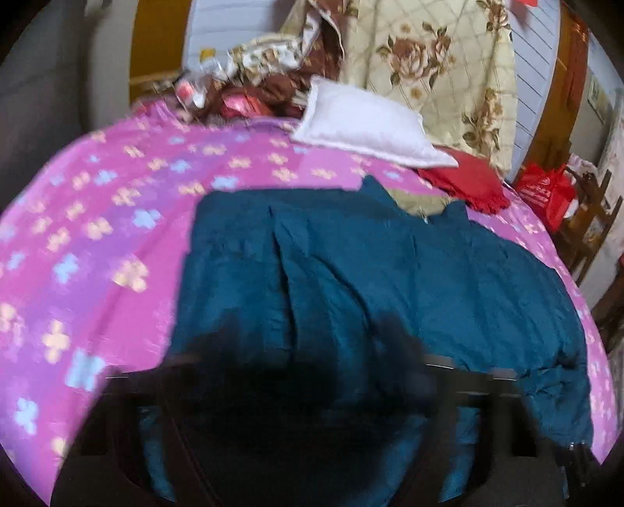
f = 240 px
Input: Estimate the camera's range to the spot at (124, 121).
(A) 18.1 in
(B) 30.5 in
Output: (A) 18.1 in
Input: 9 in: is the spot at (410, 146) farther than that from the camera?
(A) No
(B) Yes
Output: (B) Yes
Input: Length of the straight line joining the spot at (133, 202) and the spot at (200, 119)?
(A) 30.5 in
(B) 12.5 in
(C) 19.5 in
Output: (C) 19.5 in
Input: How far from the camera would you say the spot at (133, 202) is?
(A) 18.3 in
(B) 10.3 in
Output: (B) 10.3 in
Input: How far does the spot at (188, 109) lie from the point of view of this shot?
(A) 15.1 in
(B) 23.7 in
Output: (B) 23.7 in
